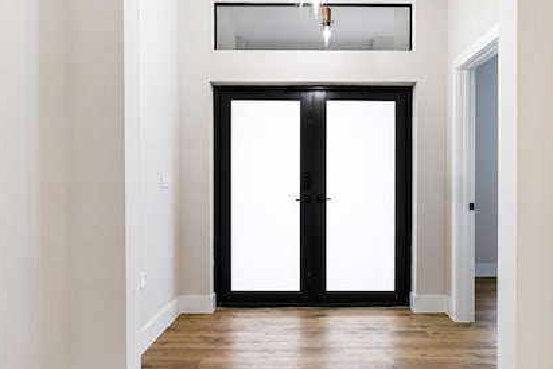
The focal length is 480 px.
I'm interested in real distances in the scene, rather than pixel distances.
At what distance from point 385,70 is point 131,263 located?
2.88 m

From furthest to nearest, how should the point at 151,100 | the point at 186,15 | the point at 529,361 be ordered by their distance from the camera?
1. the point at 186,15
2. the point at 151,100
3. the point at 529,361

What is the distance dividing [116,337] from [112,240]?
1.52ft

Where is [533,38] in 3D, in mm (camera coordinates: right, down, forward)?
(1230, -698, 2204)

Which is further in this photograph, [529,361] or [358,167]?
[358,167]

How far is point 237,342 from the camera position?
3482 millimetres

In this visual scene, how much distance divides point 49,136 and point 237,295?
276 cm

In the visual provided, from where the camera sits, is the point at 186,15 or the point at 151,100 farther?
the point at 186,15

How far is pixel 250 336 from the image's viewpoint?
11.9ft

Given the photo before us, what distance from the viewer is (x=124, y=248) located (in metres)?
2.33

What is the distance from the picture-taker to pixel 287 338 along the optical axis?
11.6 feet

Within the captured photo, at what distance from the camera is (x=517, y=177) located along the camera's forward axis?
7.23 feet

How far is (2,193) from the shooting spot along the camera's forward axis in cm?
183

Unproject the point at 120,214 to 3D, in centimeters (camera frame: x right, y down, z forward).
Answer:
(-74, 15, 233)

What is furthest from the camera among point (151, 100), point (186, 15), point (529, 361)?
point (186, 15)

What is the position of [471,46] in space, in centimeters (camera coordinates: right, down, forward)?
(149, -105, 354)

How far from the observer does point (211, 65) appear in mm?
4333

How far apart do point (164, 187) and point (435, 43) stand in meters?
2.67

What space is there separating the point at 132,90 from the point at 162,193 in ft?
5.05

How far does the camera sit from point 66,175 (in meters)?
2.31

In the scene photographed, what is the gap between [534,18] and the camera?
7.23ft

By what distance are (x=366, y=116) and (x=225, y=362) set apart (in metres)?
2.54

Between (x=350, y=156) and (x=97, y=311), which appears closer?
(x=97, y=311)
